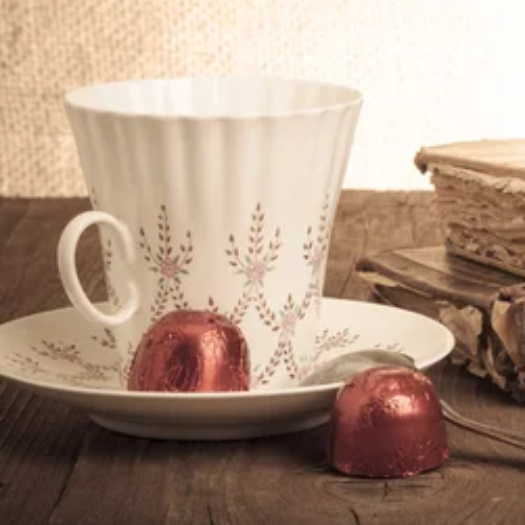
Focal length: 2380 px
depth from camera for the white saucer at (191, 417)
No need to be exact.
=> 66 cm
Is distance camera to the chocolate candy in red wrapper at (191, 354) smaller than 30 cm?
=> no
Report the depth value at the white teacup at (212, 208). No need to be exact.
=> 69 cm
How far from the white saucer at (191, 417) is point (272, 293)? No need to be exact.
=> 6 cm
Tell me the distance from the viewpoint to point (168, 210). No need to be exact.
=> 68 cm
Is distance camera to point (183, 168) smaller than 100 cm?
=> yes
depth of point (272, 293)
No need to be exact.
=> 70 cm
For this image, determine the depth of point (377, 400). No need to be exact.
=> 65 cm
